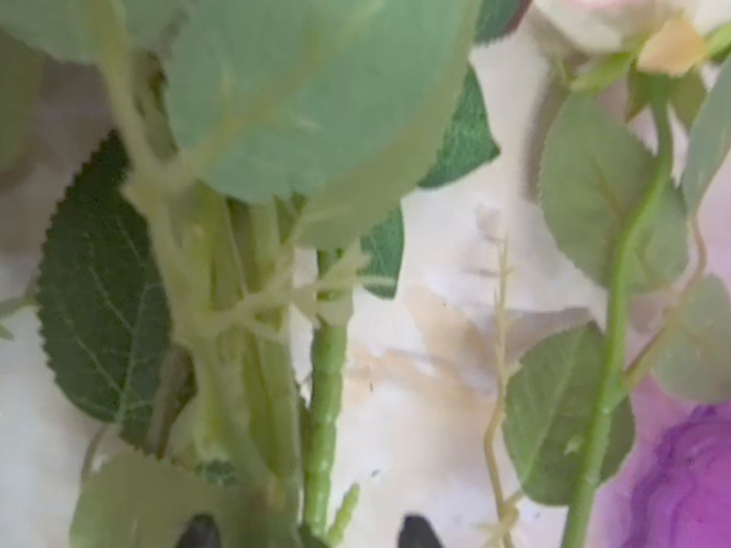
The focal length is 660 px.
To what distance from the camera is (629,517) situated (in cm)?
20.5

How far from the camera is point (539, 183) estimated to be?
7.21 inches

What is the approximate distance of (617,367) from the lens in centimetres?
16.8

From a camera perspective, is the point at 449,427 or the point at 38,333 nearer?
the point at 38,333

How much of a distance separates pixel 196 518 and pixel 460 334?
0.329 ft

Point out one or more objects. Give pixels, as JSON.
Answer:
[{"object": "flower stem", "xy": [323, 349]}]

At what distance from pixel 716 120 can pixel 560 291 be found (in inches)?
2.31

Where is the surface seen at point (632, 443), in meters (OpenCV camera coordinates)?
(0.072, 0.042, 0.198)

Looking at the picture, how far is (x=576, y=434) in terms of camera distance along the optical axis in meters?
0.168

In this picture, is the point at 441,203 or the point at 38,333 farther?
the point at 441,203

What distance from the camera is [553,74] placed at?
0.632 feet

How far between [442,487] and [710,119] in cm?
11.0

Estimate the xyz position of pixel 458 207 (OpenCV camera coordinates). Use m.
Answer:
(0.024, -0.018, 0.181)

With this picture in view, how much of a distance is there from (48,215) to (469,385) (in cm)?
11.4

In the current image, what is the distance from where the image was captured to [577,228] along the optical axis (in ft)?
0.589

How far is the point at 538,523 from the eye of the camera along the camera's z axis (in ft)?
0.642

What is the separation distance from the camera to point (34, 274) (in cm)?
13.5
